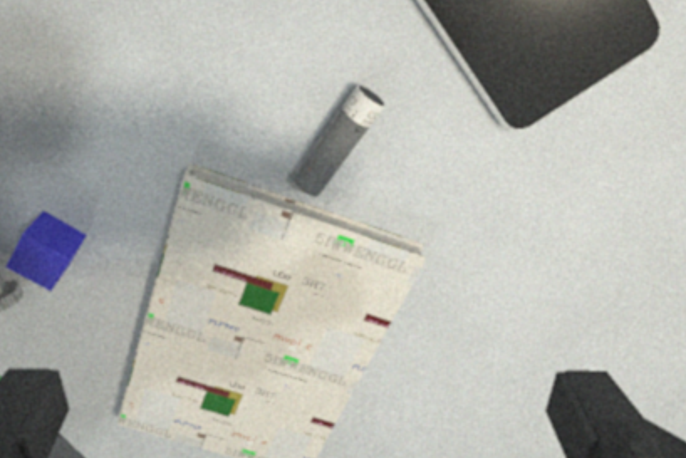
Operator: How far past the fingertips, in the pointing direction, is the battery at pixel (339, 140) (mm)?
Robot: 146
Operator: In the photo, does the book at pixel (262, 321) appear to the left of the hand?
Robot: yep
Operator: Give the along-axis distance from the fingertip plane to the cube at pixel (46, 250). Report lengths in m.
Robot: 0.145
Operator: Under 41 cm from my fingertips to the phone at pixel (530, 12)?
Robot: yep
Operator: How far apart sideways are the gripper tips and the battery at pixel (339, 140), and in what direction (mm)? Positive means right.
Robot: +13
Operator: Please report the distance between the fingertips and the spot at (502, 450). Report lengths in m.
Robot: 0.277
